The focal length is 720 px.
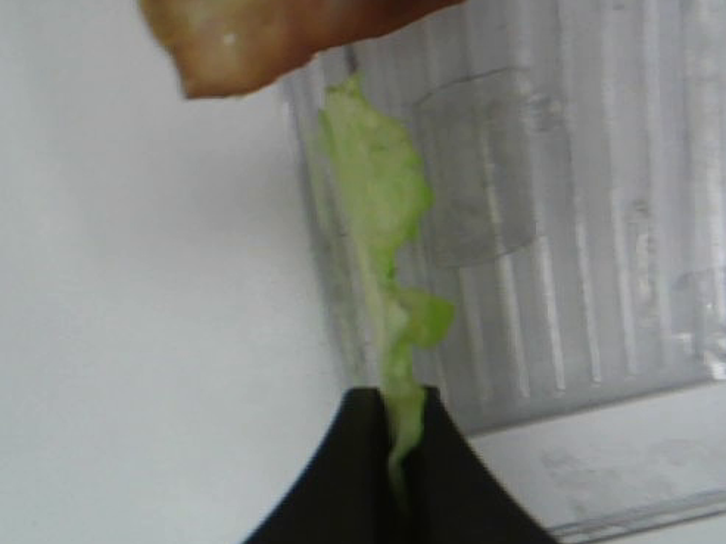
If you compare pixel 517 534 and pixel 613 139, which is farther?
pixel 613 139

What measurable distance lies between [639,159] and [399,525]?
0.467ft

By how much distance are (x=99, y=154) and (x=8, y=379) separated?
71 mm

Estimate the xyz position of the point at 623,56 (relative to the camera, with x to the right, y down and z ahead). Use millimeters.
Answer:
(72, -59, 197)

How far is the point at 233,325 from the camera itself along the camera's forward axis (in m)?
0.21

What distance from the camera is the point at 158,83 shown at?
0.635 ft

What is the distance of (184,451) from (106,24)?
0.405 ft

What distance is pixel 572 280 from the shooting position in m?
0.21

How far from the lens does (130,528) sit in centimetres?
23.0

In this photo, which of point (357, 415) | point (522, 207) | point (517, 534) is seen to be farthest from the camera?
point (522, 207)

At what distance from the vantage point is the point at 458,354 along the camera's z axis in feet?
0.72

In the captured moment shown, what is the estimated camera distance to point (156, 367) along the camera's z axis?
21.6 centimetres

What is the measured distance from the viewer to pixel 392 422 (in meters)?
0.11

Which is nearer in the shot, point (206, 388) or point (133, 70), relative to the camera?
point (133, 70)

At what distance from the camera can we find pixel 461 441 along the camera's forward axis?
99 millimetres

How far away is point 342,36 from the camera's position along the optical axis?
18.6cm

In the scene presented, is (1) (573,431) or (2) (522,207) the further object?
(1) (573,431)

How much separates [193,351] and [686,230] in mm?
149

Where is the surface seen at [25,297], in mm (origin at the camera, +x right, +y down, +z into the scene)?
(-94, 7, 208)

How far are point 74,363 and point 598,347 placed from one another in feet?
0.51

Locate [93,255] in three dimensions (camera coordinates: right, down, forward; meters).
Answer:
(-0.075, -0.005, 0.206)

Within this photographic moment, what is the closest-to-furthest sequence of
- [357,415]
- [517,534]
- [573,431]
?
[517,534], [357,415], [573,431]

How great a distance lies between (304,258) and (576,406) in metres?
0.10
